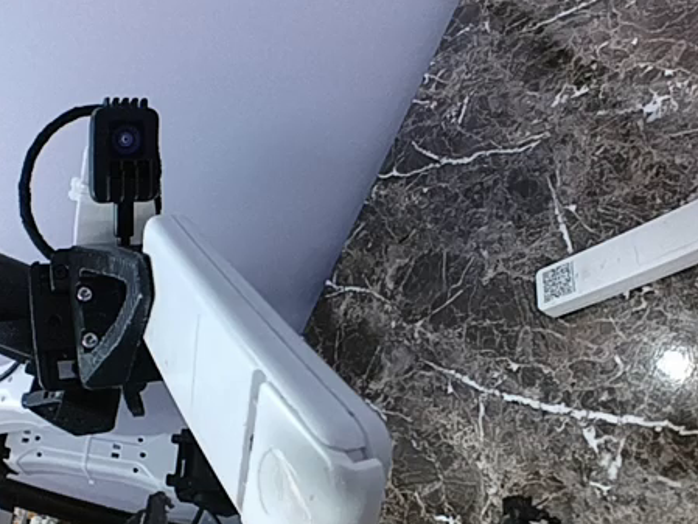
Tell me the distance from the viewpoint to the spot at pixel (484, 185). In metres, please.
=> 0.526 metres
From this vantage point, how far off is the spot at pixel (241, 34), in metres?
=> 0.655 metres
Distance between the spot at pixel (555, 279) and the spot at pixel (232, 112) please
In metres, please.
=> 0.474 metres
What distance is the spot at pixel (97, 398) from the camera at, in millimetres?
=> 329 millimetres
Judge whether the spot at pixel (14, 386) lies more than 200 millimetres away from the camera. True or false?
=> True
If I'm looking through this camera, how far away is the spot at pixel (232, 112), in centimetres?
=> 67.3 centimetres
